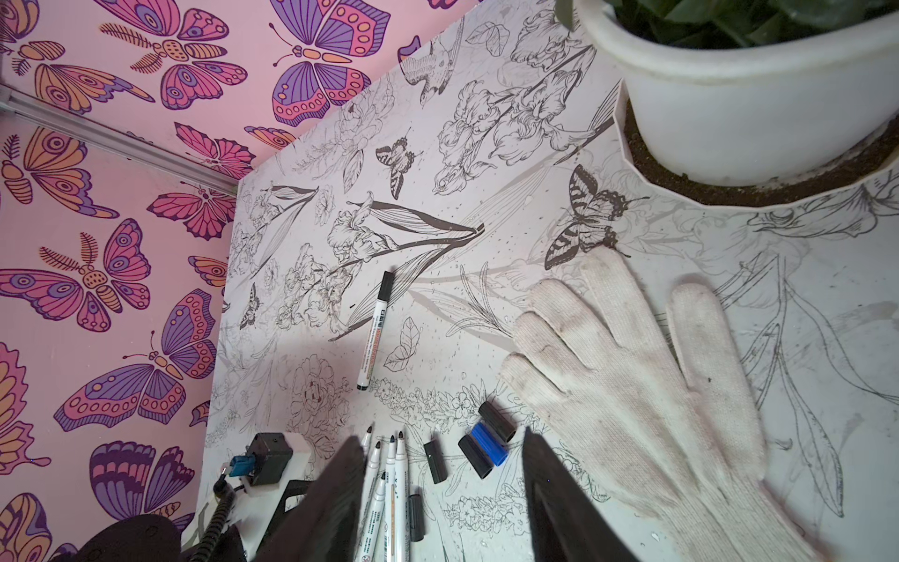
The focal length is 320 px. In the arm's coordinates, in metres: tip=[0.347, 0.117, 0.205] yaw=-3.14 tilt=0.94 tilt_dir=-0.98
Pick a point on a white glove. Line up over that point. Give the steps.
White glove: at (631, 380)
Spot straight below the gripper: (592, 406)
Gap right in the image ≈ 0.028 m
Gap up in the image ≈ 0.018 m
Image right, in the arm's axes = (cos(yaw), sin(yaw)) = (cos(-3.14), sin(-3.14)) = (-1.000, -0.002)
Image up, in the arm's axes = (-sin(yaw), cos(yaw)) = (0.002, -1.000)
Move = gap right × image right + gap up × image up = 0.028 × (-1.000, -0.002) + 0.018 × (0.002, -1.000) = (-0.028, -0.018) m
Target = tip + move = (0.347, 0.117) + (-0.028, -0.018) = (0.319, 0.099) m
Distance to move = √((-0.028)² + (-0.018)²) = 0.033 m
Lined up already (within 0.02 m)? 0.033 ≥ 0.02, so no
